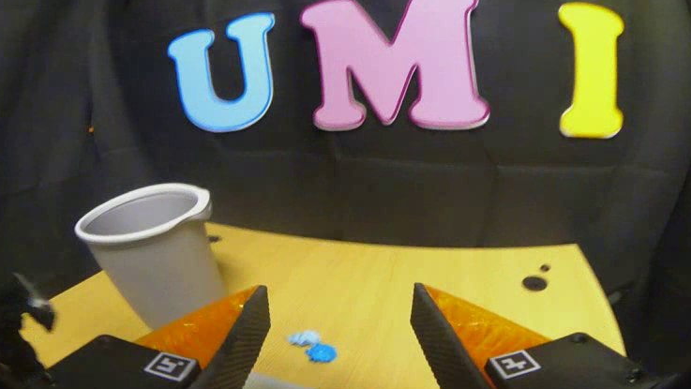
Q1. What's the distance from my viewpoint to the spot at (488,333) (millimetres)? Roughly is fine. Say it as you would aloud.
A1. Ninety-six millimetres.

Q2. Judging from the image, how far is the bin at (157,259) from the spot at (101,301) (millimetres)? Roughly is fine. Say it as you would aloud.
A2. Three hundred fifty-eight millimetres.

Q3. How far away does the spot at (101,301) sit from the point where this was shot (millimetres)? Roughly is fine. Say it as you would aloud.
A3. Four hundred fifty millimetres.

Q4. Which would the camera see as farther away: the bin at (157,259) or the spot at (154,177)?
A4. The spot at (154,177).

